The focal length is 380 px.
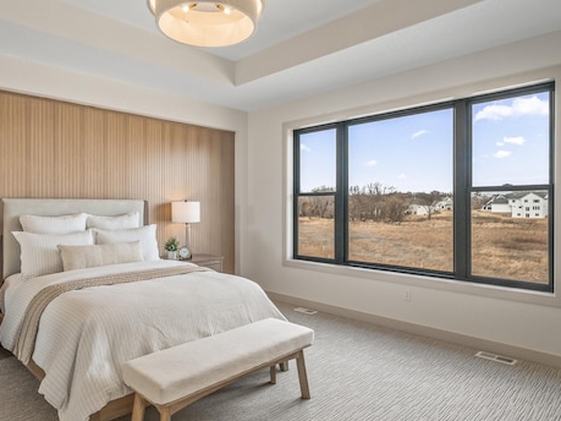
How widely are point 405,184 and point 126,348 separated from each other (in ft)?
11.0

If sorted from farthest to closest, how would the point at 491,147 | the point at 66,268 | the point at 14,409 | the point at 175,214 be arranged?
the point at 175,214, the point at 491,147, the point at 66,268, the point at 14,409

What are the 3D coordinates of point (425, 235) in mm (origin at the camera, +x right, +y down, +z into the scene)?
(1506, 263, 4234)

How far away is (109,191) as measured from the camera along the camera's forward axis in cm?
422

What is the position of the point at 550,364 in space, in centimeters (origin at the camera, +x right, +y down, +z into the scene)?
(214, 123, 334)

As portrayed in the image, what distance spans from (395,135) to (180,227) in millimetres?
2855

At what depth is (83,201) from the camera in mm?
3843

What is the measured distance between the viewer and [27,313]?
257 cm

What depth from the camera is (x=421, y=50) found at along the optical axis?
11.8 ft

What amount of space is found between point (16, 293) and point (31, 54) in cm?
213

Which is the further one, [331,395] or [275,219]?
[275,219]

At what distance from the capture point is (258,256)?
5577 millimetres

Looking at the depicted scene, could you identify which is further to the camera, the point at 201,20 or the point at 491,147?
the point at 491,147

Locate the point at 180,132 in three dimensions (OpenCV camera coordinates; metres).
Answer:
(-1.33, -1.02, 4.94)

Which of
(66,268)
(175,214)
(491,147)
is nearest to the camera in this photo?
(66,268)

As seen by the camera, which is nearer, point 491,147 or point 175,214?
point 491,147

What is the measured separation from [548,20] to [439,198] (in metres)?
1.71

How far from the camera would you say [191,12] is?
2.32 meters

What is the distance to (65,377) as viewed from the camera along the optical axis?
6.65 ft

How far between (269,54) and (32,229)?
2.92 m

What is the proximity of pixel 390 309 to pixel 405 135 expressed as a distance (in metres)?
1.90

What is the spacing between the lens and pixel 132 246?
11.9 feet

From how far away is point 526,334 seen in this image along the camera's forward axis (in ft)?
11.4
